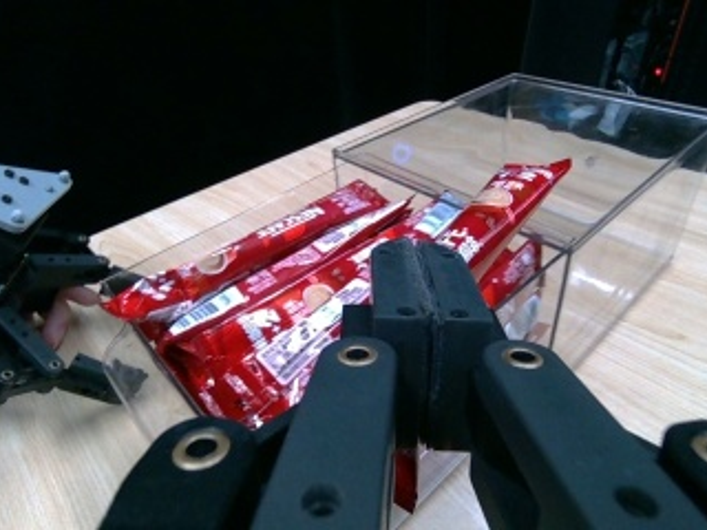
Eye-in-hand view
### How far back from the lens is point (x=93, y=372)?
27.1 cm

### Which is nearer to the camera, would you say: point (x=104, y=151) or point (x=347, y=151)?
point (x=347, y=151)

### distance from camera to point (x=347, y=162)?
28.4 cm

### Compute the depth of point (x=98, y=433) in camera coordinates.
27.8 cm

